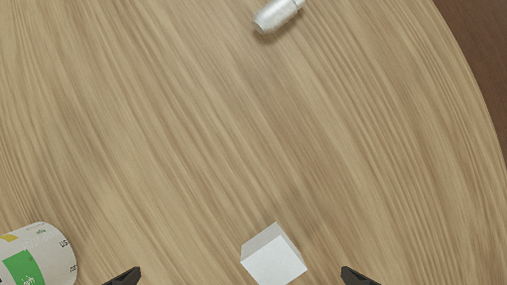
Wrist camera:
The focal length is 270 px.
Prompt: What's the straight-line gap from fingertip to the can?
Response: Close to 166 millimeters.

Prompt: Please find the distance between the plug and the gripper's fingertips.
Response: Approximately 179 millimeters.

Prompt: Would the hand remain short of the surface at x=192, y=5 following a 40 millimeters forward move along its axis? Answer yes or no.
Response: Yes

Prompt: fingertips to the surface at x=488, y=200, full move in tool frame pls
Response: Estimate: 261 millimeters to the right, 11 millimeters up and 76 millimeters forward.

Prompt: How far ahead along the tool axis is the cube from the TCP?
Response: About 51 millimeters along the axis.

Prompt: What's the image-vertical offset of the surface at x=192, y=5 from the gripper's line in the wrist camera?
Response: Looks like 184 millimeters up.

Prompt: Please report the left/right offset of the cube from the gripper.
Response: Roughly 22 millimeters to the right for the cube.

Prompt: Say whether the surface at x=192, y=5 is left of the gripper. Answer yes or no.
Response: Yes

